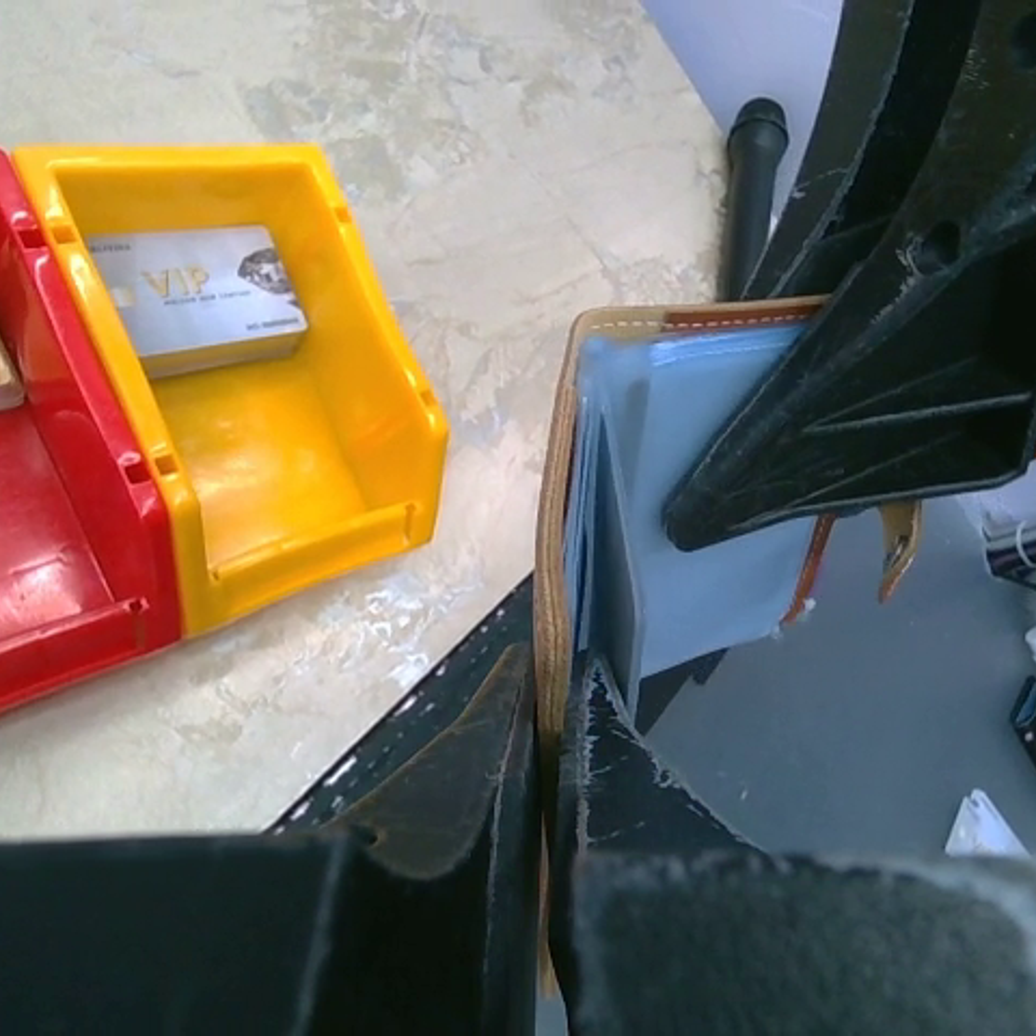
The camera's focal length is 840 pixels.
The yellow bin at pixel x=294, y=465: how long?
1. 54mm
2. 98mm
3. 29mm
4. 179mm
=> 4.
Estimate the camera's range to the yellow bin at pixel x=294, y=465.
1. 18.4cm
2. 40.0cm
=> 2.
